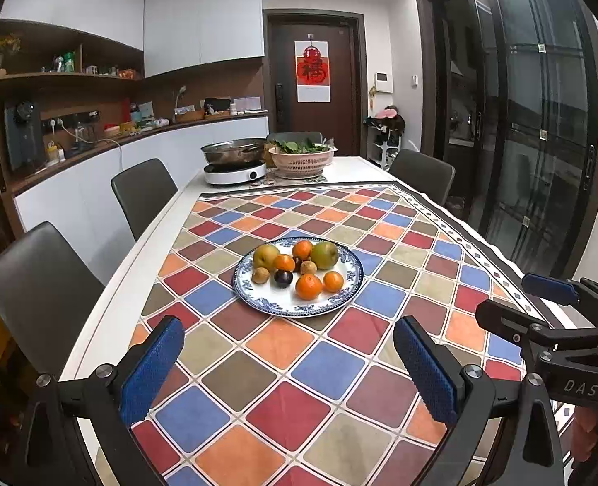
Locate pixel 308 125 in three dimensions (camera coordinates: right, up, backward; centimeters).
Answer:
(10.2, 118.5, -238.4)

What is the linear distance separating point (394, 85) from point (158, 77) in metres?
2.183

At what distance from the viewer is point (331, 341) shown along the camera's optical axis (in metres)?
0.315

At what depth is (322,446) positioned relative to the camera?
192 mm

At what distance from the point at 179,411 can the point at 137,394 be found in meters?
0.224

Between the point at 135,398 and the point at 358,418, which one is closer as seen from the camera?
the point at 135,398

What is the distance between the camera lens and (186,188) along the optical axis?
0.938 metres

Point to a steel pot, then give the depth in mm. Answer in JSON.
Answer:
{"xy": [235, 159], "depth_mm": 863}

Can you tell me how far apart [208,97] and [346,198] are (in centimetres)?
190.9

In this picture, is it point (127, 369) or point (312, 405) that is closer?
point (127, 369)

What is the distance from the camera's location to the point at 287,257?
41.8cm

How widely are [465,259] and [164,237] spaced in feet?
2.321

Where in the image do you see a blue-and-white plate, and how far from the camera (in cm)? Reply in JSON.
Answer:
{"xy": [350, 291], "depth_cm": 37.9}

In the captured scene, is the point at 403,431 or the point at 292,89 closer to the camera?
the point at 403,431

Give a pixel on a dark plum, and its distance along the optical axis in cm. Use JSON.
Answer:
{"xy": [283, 277], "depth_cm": 40.1}

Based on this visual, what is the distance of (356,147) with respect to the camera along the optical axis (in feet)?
8.128

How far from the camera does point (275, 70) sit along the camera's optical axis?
2.060 meters

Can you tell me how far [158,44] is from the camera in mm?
1358

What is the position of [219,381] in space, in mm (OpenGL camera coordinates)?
(-93, -165, -261)

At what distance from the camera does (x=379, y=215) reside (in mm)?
649
